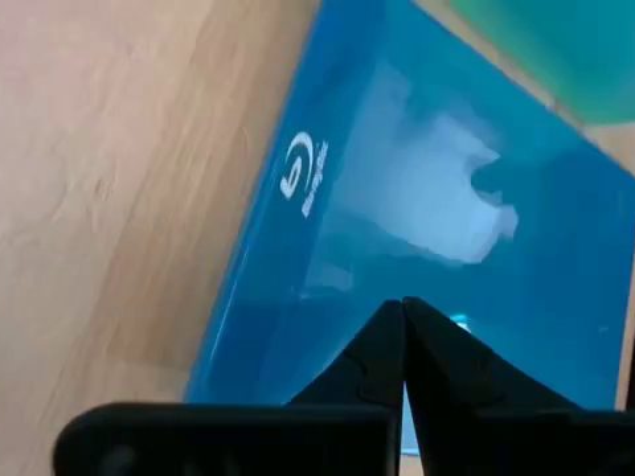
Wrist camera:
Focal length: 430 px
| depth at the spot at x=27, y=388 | 10 cm. |
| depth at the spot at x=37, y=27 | 10 cm. |
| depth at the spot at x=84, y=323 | 10 cm. |
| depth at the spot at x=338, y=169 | 13 cm. |
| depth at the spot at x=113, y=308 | 11 cm. |
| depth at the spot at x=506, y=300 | 16 cm. |
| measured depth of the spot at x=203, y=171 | 12 cm. |
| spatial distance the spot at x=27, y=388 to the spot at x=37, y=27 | 8 cm. |
